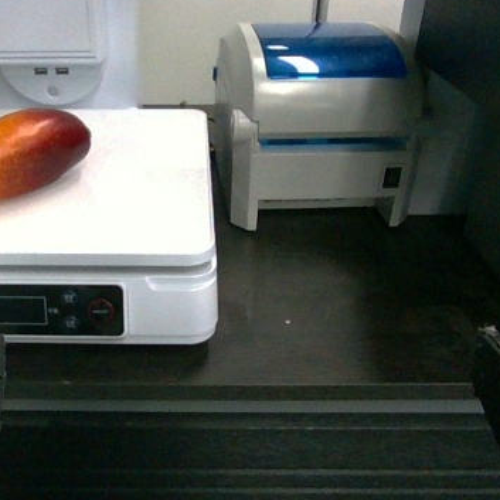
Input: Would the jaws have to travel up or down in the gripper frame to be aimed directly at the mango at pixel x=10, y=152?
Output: Down.
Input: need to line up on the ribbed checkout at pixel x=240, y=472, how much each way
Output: Right by 3.1 cm, down by 29.4 cm.
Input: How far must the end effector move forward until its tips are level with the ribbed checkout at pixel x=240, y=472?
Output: 19.8 cm.
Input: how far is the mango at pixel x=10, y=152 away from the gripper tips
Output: 33.6 cm.
